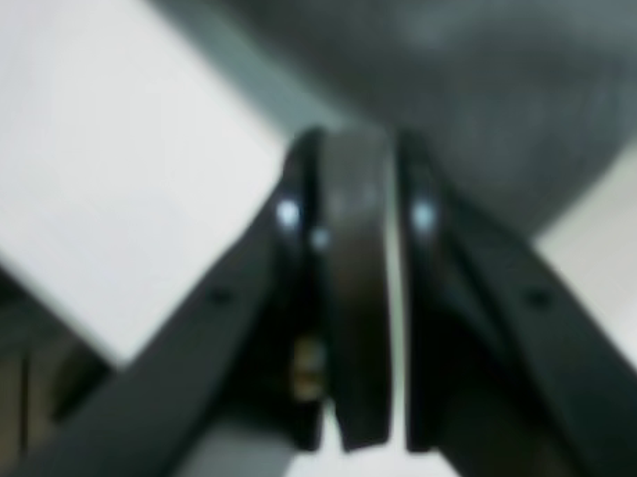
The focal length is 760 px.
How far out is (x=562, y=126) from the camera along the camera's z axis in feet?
0.63

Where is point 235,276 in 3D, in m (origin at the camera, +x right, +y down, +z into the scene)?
(-0.009, 0.004, 0.089)

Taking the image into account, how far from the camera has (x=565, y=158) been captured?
19.2 cm

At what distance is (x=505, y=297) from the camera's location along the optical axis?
3.23 inches

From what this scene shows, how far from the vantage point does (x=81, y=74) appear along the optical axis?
0.22m

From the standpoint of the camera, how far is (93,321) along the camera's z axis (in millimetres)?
228

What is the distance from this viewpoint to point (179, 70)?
0.689 feet

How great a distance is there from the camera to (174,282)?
0.724 feet

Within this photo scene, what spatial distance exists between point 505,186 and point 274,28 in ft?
0.24

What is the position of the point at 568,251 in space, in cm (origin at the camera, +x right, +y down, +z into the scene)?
(6.7, 0.4, 19.9)

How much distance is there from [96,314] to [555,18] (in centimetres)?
15.2

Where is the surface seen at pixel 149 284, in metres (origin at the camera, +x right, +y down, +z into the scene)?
(-0.047, 0.013, 0.222)

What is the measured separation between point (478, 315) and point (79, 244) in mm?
163

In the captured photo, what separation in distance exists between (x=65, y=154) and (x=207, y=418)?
0.17 metres

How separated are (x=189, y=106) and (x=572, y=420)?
0.545 feet

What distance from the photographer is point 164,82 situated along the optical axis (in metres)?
0.21

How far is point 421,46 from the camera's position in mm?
196
